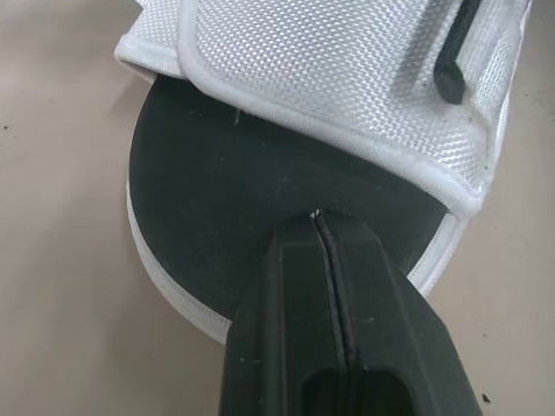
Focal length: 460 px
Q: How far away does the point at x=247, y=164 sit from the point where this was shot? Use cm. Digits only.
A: 10.1
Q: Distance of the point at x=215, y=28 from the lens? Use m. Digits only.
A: 0.102
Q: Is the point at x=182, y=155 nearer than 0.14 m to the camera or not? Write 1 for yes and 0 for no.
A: 1
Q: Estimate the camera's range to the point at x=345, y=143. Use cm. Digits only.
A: 9.1
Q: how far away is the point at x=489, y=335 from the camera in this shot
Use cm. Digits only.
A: 10.2
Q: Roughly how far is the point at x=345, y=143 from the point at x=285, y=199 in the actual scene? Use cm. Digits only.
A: 1.7
